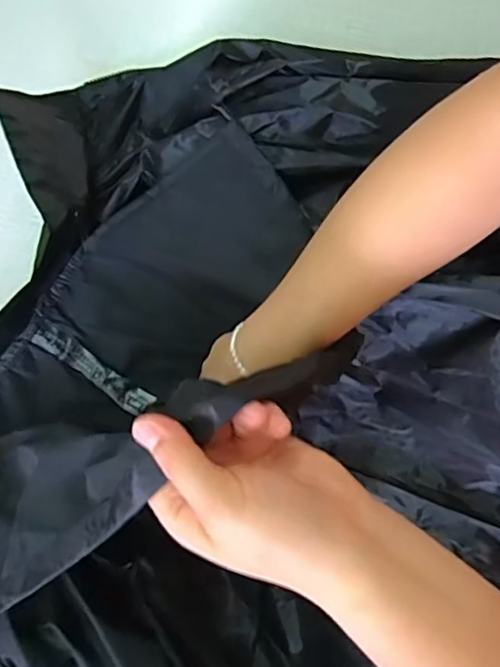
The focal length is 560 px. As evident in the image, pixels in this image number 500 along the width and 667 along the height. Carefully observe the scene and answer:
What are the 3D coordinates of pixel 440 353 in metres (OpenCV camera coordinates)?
(0.150, 0.013, 0.449)

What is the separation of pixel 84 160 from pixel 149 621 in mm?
373

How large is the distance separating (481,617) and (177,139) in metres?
0.386

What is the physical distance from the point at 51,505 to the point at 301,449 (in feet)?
0.488

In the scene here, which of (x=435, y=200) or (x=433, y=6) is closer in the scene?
(x=435, y=200)

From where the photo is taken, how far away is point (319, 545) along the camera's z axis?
24.0 cm

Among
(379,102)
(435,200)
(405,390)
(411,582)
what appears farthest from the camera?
(405,390)

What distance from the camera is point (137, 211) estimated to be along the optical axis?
0.453 metres

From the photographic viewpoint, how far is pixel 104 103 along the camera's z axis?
509 millimetres

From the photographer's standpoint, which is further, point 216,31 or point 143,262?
point 216,31

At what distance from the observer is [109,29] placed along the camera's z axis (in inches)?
21.11

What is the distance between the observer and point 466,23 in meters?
0.519

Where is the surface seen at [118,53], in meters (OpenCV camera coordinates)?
(-0.131, -0.280, 0.535)

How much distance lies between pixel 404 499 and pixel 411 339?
12.3cm

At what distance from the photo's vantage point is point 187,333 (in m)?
0.464

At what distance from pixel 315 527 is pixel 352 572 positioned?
0.072 feet

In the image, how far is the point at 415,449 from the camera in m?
0.450

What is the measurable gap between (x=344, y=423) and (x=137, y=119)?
328 millimetres

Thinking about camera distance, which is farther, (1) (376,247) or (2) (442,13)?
(2) (442,13)

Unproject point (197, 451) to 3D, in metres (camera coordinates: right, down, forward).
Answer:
(-0.023, 0.049, 0.251)

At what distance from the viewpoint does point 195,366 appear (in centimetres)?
46.2

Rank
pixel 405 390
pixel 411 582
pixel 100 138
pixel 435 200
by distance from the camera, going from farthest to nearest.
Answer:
pixel 100 138 > pixel 405 390 > pixel 435 200 > pixel 411 582

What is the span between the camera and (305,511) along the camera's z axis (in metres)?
0.246
